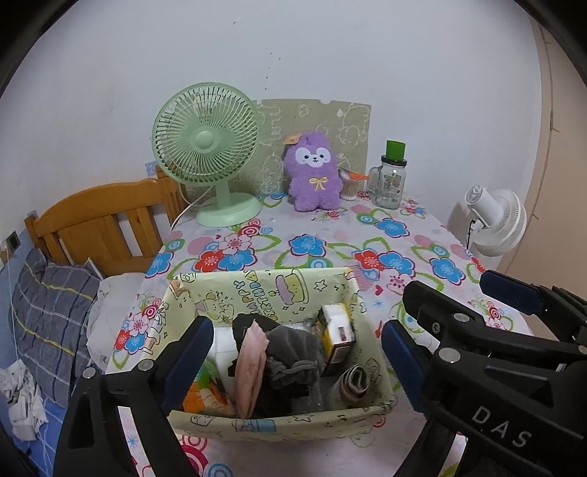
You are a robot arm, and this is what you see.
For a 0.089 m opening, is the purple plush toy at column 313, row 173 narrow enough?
Nope.
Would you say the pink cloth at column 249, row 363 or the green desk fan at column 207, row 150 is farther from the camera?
The green desk fan.
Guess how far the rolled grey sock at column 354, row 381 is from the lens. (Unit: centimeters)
Around 14.0 cm.
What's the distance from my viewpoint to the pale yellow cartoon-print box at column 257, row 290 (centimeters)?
Around 24.0 cm.
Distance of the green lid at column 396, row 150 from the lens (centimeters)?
Around 49.6 cm.
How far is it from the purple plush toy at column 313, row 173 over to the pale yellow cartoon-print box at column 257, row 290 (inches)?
Around 15.2 in.
